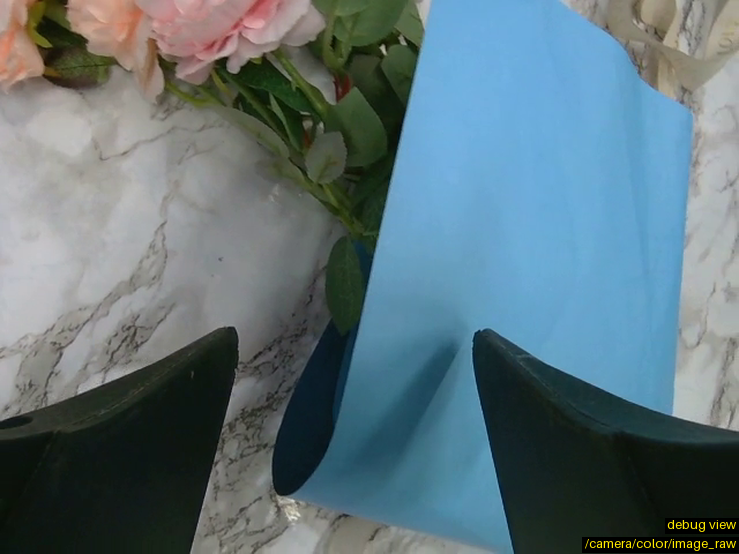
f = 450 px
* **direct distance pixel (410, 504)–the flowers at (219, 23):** 0.190 m.
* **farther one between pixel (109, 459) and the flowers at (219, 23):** The flowers at (219, 23).
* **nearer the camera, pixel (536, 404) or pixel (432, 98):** Pixel (536, 404).
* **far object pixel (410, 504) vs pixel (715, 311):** Pixel (715, 311).
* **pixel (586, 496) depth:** 0.074 m.
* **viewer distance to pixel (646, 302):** 0.220 m.
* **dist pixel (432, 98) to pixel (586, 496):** 0.126 m.
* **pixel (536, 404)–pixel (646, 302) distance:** 0.161 m.
